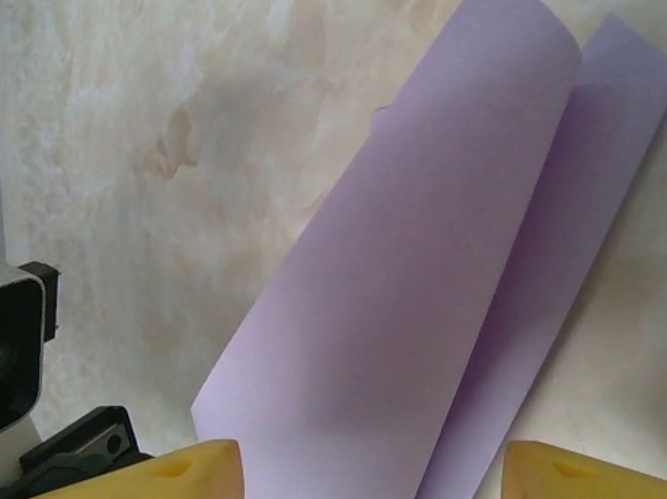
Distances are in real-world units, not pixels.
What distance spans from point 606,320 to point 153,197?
9.02 inches

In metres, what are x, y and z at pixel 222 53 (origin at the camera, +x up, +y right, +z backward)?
(0.073, -0.041, -0.214)

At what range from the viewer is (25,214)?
0.558 meters

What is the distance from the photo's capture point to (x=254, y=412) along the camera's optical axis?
0.109 meters

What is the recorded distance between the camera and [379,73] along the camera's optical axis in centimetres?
14.6

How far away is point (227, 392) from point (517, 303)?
0.188 ft

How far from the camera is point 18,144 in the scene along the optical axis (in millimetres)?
567

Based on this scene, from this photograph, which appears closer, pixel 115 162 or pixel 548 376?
pixel 548 376

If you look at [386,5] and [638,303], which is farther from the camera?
[386,5]

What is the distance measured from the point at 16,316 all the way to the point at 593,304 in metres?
0.134

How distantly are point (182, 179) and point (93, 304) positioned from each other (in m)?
0.174

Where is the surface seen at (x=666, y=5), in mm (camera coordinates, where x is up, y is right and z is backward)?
(40, 54, -89)

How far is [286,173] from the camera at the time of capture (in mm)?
184

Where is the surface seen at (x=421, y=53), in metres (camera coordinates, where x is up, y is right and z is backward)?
(0.046, 0.021, -0.133)

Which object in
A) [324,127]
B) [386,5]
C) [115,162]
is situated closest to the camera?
[386,5]

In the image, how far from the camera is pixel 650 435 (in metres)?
0.095

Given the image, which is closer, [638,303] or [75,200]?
[638,303]

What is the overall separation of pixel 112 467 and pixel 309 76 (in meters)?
0.127

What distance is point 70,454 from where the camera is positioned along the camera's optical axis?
170mm

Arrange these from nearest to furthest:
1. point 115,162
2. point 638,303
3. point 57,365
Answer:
point 638,303, point 115,162, point 57,365

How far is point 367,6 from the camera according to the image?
0.148 metres

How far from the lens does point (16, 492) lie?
0.155 m

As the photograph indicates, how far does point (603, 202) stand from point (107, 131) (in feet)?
0.990
